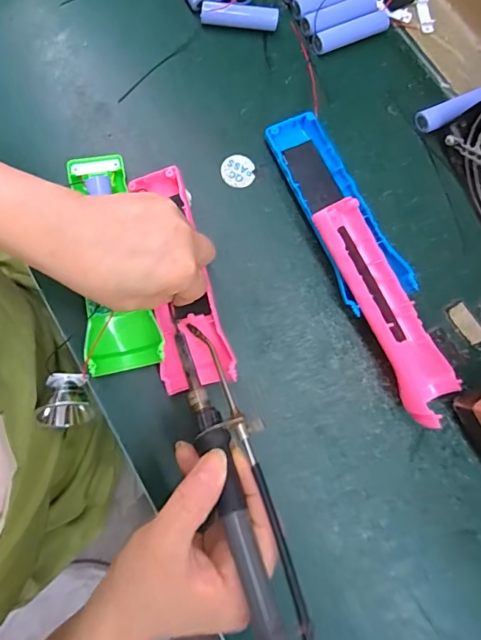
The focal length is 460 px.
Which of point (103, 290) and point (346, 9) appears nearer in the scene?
point (103, 290)

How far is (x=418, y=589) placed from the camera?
0.38 metres

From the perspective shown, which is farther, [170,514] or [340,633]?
[340,633]

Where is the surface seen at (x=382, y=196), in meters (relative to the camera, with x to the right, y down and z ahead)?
(0.112, -0.104, 0.368)

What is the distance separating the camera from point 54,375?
320 millimetres

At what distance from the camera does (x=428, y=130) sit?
36.6cm

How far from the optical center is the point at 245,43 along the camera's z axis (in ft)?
1.15

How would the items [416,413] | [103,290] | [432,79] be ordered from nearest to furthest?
[103,290] < [416,413] < [432,79]

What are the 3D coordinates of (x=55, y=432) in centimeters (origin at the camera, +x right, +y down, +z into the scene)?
(-13.7, 7.6, 35.0)

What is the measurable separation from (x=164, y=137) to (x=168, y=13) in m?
0.12

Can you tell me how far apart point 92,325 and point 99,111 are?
6.84 inches

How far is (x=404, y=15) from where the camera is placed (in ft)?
1.19

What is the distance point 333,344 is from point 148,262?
172 mm

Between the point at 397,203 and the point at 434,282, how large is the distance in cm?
6.6

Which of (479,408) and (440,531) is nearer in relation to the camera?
(479,408)

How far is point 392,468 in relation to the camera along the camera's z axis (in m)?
0.37

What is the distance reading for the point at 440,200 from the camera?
37.4cm

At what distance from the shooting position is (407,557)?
375mm

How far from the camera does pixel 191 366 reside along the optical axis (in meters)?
0.31

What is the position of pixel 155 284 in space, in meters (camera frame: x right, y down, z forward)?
(-0.048, -0.023, 0.252)

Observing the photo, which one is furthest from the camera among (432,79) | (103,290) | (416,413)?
(432,79)

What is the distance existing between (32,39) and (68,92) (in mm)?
59

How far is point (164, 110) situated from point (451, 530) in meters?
0.36
